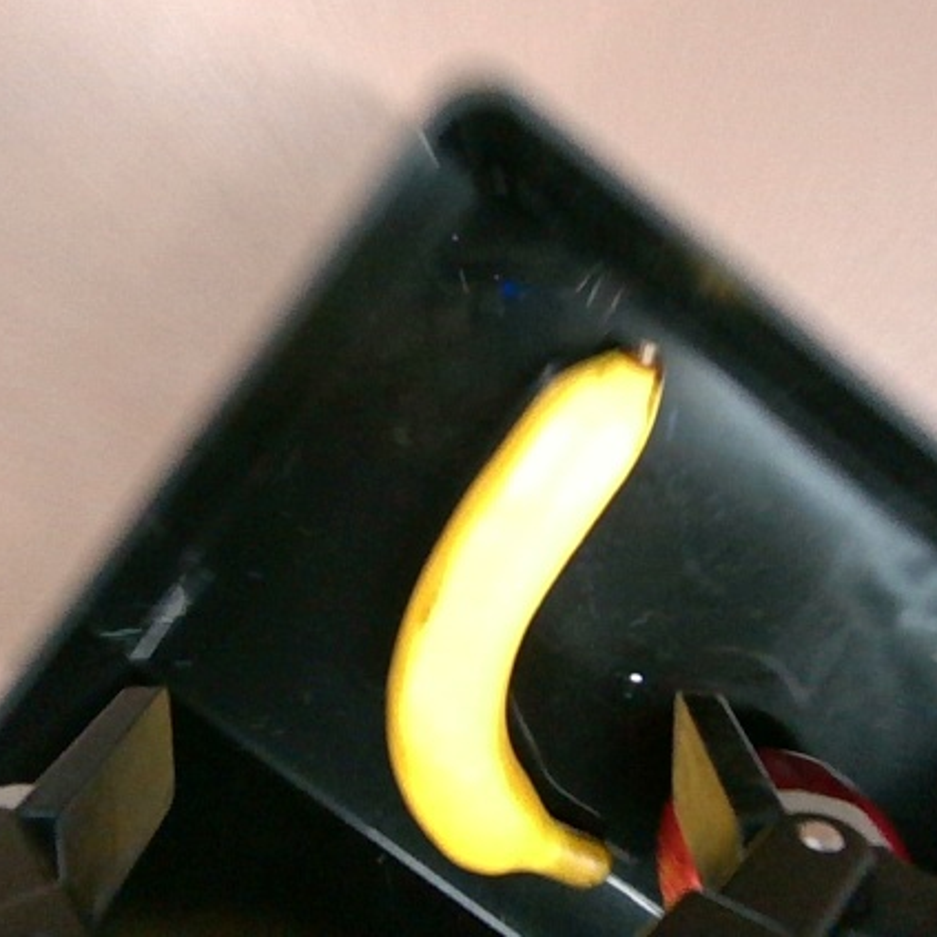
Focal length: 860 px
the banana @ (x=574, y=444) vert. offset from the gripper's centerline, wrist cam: Up: 4.6 centimetres
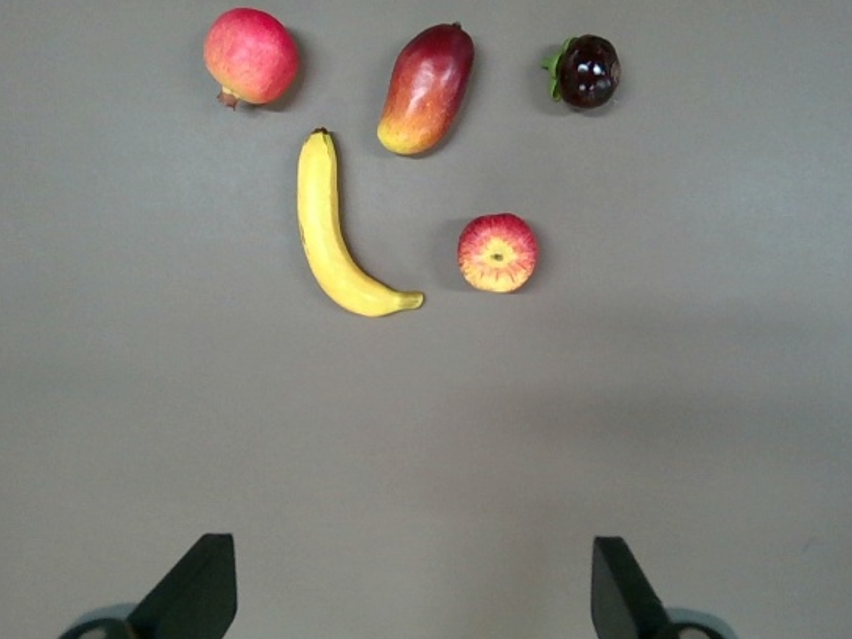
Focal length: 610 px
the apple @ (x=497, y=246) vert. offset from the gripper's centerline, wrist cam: Up: 11.1 centimetres
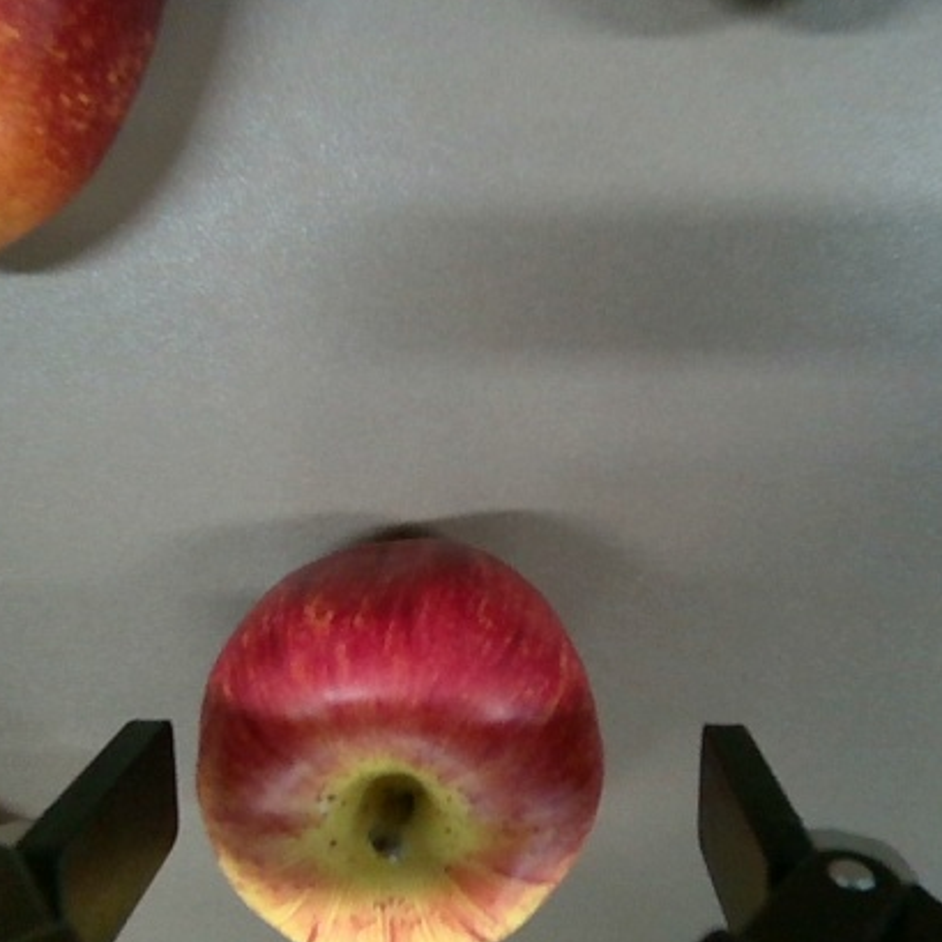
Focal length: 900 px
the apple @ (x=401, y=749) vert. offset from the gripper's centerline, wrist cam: Up: 1.4 centimetres
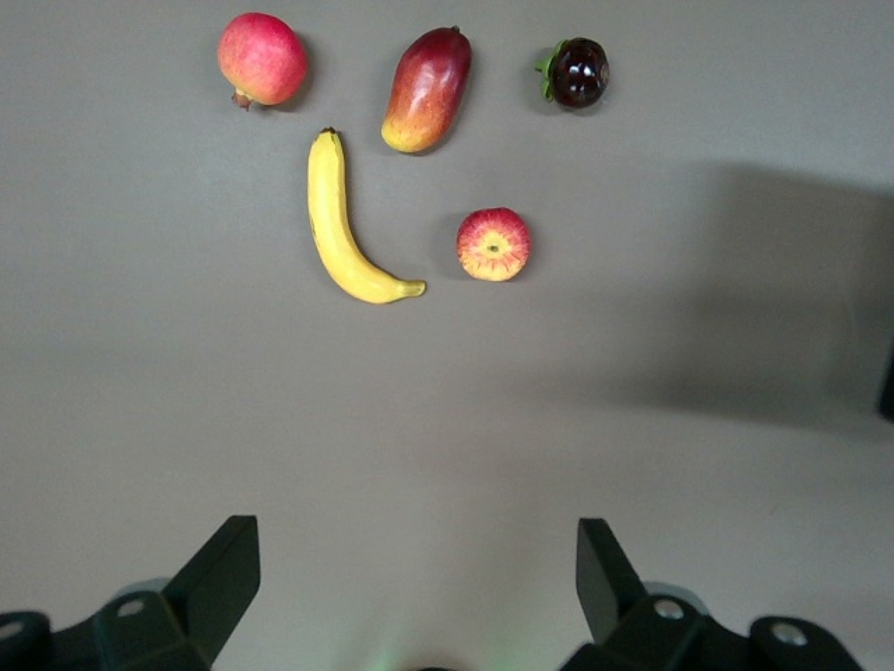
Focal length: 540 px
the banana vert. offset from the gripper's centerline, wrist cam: Up: 9.0 centimetres
